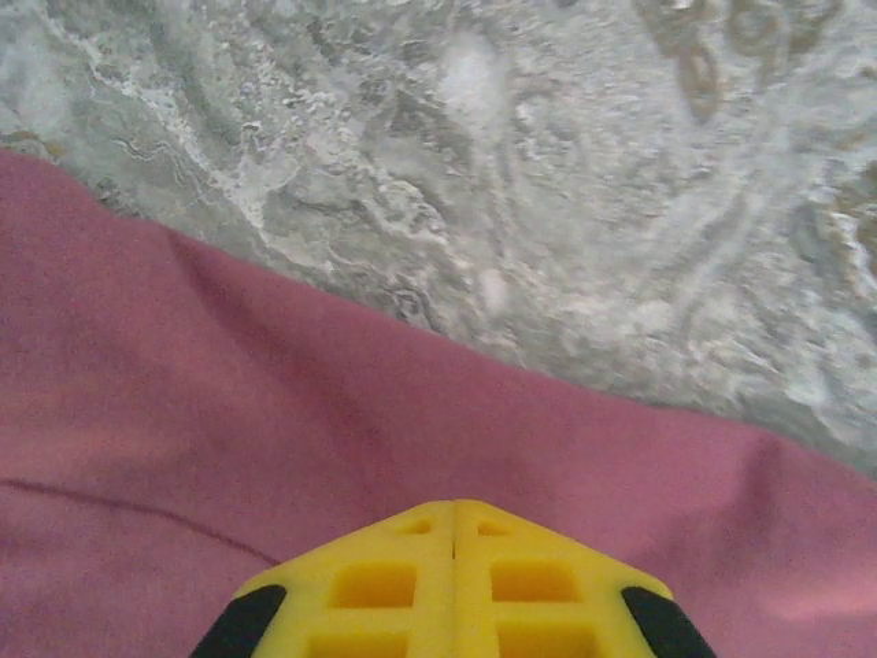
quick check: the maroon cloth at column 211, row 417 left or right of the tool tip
Left.
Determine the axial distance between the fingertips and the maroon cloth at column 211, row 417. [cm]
1.5 centimetres.
